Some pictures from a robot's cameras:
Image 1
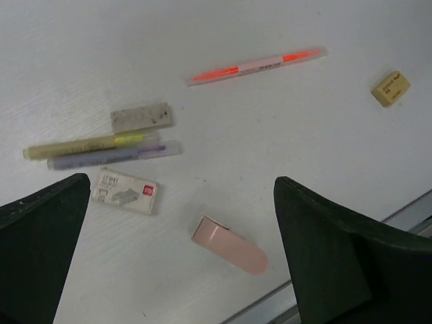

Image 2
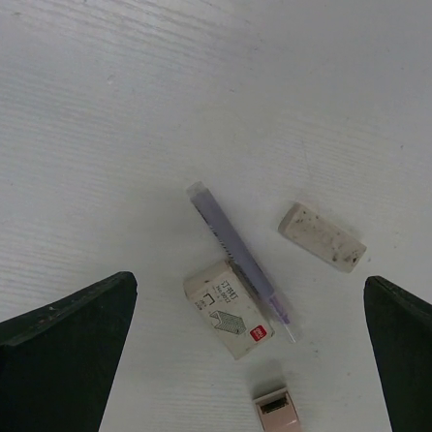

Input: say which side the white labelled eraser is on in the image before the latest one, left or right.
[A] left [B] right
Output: A
